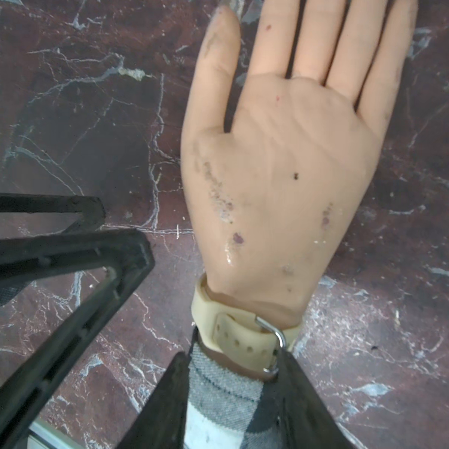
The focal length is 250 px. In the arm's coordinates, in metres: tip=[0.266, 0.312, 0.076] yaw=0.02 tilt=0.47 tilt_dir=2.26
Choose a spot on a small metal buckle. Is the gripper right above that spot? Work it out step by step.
Small metal buckle: at (261, 321)
Going straight down, the gripper lands at: (241, 346)
Gap right in the picture ~ 0.007 m
Gap up in the picture ~ 0.009 m
Picture right, in the arm's axes = (cos(yaw), sin(yaw)) = (cos(0.02), sin(0.02)) = (1.000, 0.020)
Picture up, in the arm's axes = (-sin(yaw), cos(yaw)) = (-0.020, 1.000)
Move = gap right * picture right + gap up * picture up = 0.007 * (1.000, 0.020) + 0.009 * (-0.020, 1.000) = (0.007, 0.009) m
Target = tip + move = (0.266, 0.312) + (0.007, 0.009) = (0.273, 0.321) m
Length of the move = sqrt(0.007**2 + 0.009**2) = 0.011 m
Lined up (within 0.02 m)? 0.011 < 0.02, so yes
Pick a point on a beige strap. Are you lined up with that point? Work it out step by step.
Beige strap: at (231, 332)
Going straight down, the gripper lands at: (241, 346)
Gap right in the picture ~ -0.005 m
Gap up in the picture ~ 0.005 m
Picture right, in the arm's axes = (cos(yaw), sin(yaw)) = (cos(0.02), sin(0.02)) = (1.000, 0.020)
Picture up, in the arm's axes = (-sin(yaw), cos(yaw)) = (-0.020, 1.000)
Move = gap right * picture right + gap up * picture up = -0.005 * (1.000, 0.020) + 0.005 * (-0.020, 1.000) = (-0.005, 0.005) m
Target = tip + move = (0.266, 0.312) + (-0.005, 0.005) = (0.261, 0.317) m
Length of the move = sqrt((-0.005)**2 + 0.005**2) = 0.007 m
Lined up (within 0.02 m)? 0.007 < 0.02, so yes
